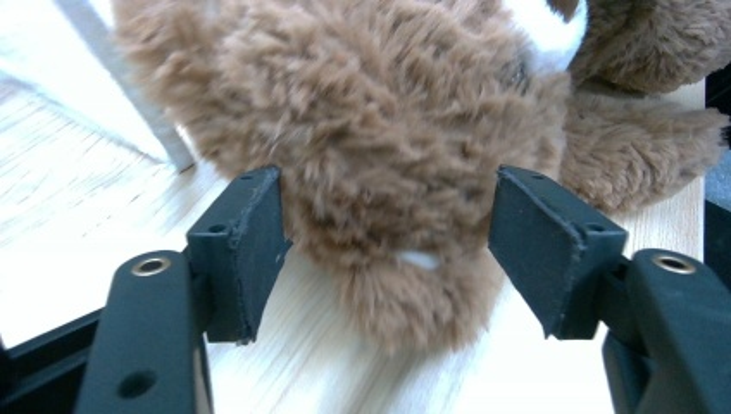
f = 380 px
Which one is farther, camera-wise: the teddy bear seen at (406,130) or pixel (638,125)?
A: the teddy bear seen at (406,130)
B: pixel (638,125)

B

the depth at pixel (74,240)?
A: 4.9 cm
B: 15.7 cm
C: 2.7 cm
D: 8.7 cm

B

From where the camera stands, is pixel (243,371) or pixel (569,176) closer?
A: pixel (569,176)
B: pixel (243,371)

B

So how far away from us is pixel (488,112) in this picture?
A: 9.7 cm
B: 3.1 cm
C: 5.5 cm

A

